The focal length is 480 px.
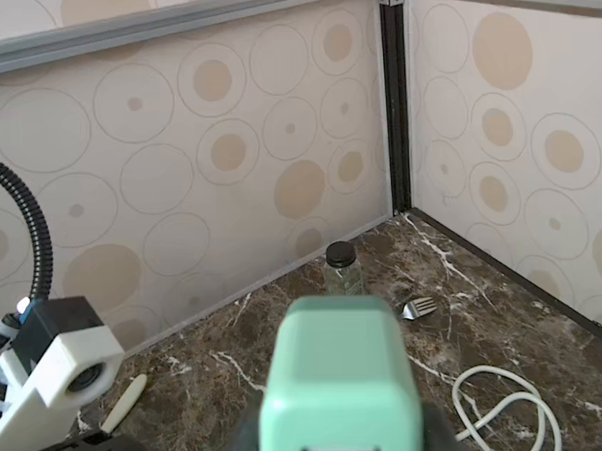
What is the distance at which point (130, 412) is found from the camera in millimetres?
683

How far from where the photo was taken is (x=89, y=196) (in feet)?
2.272

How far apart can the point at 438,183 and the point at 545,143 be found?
0.248 meters

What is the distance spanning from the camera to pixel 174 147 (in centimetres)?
72.1

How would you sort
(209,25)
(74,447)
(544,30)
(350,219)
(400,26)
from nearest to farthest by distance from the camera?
(74,447)
(544,30)
(209,25)
(400,26)
(350,219)

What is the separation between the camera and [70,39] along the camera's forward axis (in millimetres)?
579

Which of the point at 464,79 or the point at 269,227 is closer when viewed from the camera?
the point at 464,79

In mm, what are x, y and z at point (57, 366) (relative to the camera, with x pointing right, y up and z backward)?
(-117, -62, -257)

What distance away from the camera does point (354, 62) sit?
80.8 centimetres

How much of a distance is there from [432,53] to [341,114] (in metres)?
0.186

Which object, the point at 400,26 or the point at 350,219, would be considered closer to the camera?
the point at 400,26

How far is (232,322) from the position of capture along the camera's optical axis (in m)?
0.778

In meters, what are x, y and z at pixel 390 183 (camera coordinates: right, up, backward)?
(0.187, 0.083, -0.969)

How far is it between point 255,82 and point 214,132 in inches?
3.74

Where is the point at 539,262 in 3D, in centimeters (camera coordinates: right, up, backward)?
(37.5, -5.1, -73.9)

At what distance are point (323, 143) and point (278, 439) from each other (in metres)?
0.790

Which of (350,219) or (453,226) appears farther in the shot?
(350,219)

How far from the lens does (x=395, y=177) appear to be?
94.7cm

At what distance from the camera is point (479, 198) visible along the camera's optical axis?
0.801 m

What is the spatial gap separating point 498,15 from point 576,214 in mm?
282

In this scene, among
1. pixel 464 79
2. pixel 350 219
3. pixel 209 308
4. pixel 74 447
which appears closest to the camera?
pixel 74 447

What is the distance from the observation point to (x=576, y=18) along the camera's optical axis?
1.729ft

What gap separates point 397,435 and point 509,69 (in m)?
0.677
